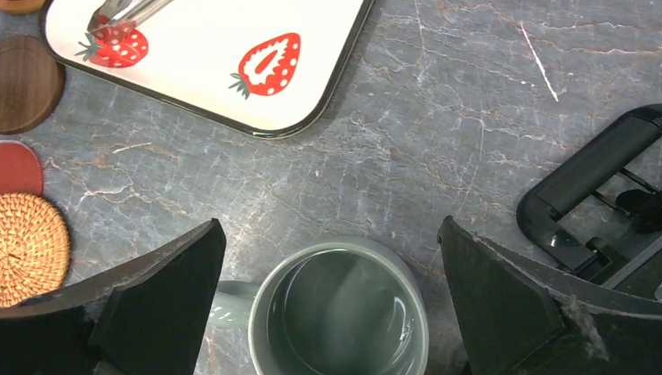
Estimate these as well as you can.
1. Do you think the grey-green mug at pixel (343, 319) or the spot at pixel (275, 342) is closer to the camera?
the spot at pixel (275, 342)
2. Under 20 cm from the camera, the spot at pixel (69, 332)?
yes
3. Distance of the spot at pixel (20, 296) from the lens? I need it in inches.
11.7 in
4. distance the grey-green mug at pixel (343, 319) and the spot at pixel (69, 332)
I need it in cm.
22.1 cm
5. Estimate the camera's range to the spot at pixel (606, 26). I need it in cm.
28.7 cm
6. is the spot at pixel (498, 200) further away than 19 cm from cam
yes
